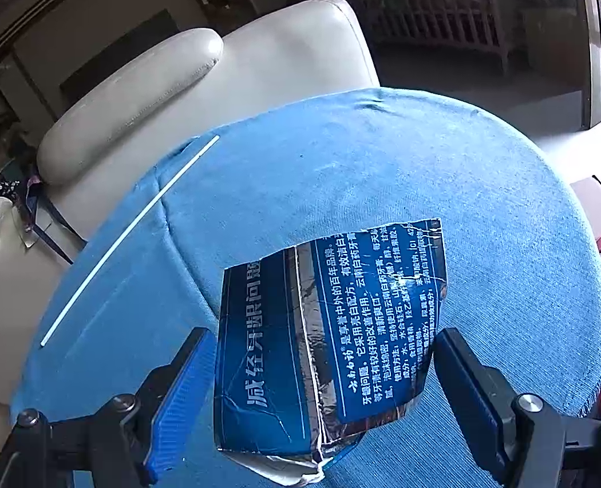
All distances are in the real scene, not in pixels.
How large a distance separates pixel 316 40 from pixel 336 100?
26.5cm

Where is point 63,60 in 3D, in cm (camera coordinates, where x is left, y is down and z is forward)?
(306.7, -230.6, 328.2)

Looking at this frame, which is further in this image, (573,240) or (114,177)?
(114,177)

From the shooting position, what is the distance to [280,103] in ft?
2.656

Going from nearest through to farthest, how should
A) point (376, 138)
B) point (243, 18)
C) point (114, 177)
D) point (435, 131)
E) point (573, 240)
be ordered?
point (573, 240) < point (435, 131) < point (376, 138) < point (114, 177) < point (243, 18)

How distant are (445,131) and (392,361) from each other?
1.299 ft

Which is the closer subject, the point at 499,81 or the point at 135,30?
the point at 499,81

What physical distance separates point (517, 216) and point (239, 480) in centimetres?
33.1

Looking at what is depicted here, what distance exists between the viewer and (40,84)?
326.6 centimetres

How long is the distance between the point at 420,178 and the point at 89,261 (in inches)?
24.68

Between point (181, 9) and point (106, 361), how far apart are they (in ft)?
15.602

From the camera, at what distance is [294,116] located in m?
0.649

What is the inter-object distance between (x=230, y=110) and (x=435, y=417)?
76.6 centimetres

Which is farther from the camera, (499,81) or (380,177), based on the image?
(499,81)

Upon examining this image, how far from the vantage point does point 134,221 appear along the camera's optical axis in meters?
0.636

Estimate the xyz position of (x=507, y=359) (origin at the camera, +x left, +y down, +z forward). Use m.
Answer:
(-0.144, 0.082, 0.207)

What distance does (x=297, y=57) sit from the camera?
2.513 feet

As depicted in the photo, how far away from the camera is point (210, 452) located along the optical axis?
254mm

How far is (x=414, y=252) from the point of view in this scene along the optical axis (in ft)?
0.379

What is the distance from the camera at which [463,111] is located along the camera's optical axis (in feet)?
1.408

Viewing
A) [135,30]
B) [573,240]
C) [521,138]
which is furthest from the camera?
[135,30]

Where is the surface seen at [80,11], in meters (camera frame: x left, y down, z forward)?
(2.853, -2.909, 3.083)

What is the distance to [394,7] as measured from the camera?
1881 millimetres
